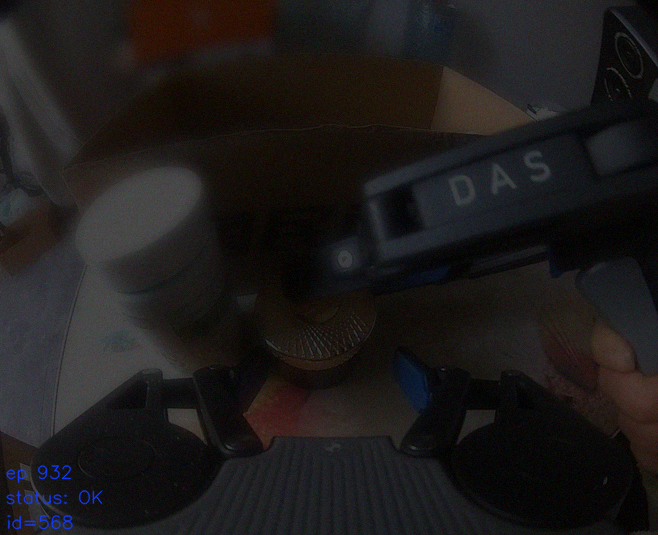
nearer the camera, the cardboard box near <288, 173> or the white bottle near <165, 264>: the white bottle
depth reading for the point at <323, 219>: 160 mm
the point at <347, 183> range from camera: 144 mm
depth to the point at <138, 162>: 108 mm
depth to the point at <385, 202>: 61 mm
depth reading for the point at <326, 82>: 288 mm
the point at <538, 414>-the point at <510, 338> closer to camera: the point at <538, 414>
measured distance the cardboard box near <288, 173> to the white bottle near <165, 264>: 71 mm
